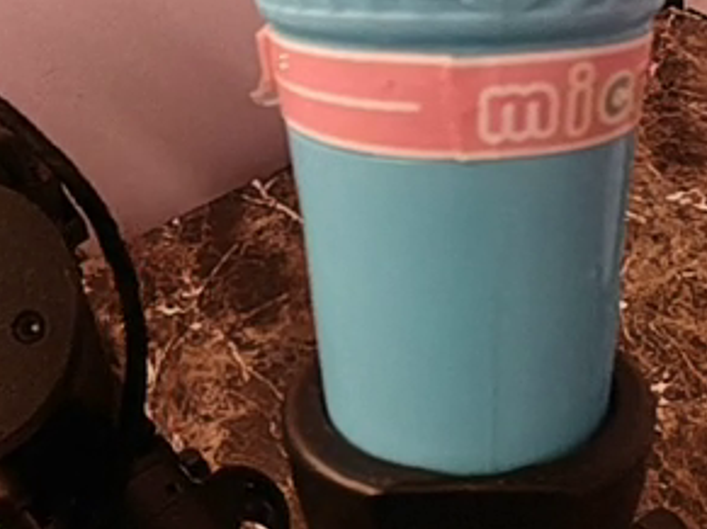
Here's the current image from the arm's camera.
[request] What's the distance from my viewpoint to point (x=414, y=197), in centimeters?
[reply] Approx. 7.1cm.
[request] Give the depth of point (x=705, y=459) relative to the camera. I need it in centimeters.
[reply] Approx. 43.4cm.
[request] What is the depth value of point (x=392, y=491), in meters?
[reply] Approx. 0.083m.
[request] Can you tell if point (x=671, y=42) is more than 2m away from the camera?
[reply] No.
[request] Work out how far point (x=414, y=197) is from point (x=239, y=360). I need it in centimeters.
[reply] Approx. 54.6cm.
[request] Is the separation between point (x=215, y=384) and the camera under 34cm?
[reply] No.
